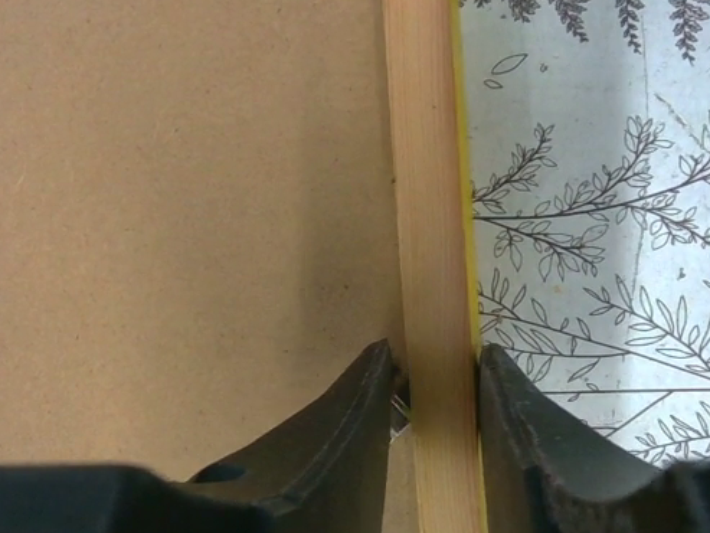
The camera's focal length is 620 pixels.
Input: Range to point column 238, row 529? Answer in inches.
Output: 1.9
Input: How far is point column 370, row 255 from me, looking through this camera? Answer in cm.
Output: 15.8
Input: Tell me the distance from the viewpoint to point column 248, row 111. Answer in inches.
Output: 6.5
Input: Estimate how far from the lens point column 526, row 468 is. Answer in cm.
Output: 7.3
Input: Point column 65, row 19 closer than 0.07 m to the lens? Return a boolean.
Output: false
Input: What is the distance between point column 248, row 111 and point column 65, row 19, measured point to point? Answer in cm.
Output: 5.7
